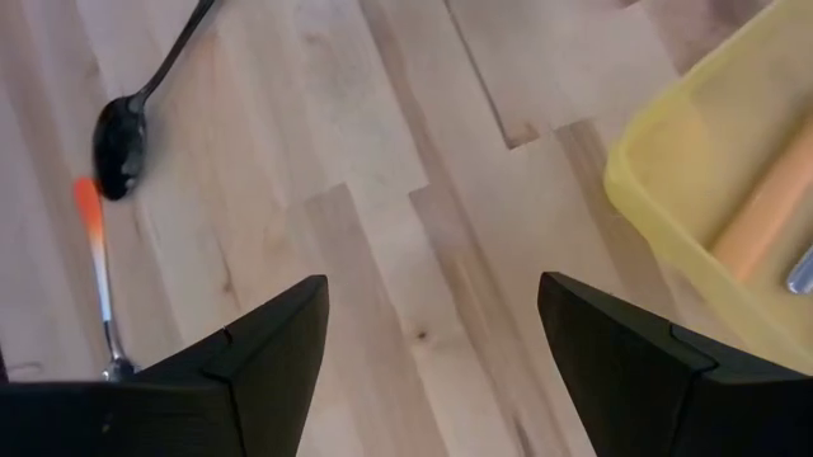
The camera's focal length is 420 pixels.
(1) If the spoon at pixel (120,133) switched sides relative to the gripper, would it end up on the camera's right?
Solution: yes
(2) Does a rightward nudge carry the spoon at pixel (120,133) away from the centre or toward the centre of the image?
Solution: toward the centre
